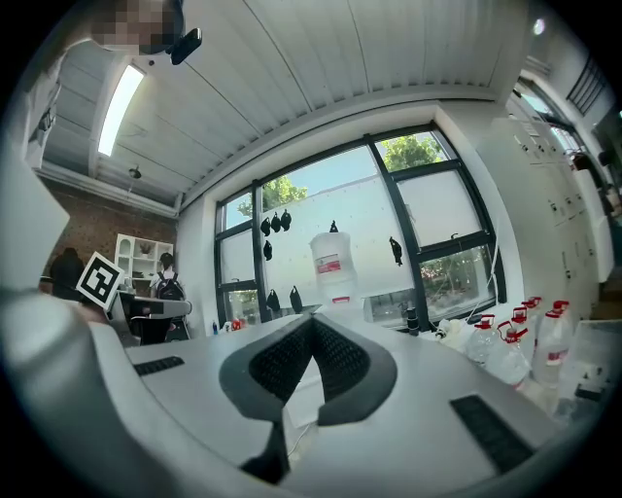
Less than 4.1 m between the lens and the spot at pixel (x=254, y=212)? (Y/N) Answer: Y
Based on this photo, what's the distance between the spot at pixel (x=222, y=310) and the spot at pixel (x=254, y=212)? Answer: 1.73 m
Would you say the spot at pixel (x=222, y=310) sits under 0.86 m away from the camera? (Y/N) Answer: N
